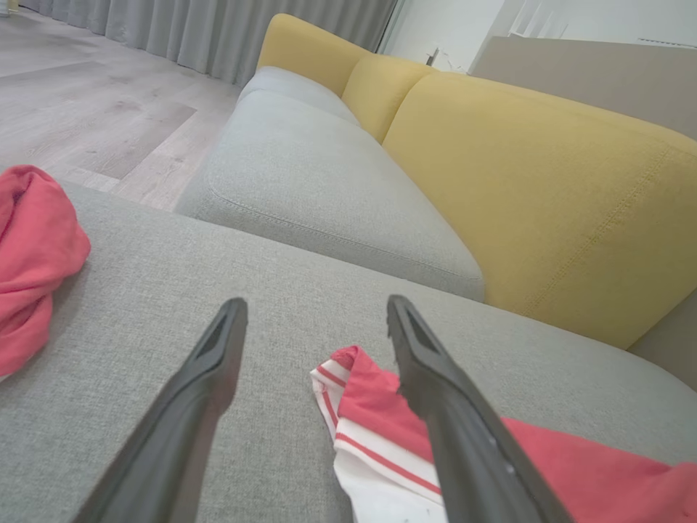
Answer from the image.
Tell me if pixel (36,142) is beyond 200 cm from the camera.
No
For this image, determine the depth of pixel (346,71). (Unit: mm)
Around 2513 mm
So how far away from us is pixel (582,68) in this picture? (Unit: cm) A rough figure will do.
Around 112 cm
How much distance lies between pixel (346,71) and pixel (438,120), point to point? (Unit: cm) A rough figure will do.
Around 165 cm
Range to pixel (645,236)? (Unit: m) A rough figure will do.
Around 0.58 m
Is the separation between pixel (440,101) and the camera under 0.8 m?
No
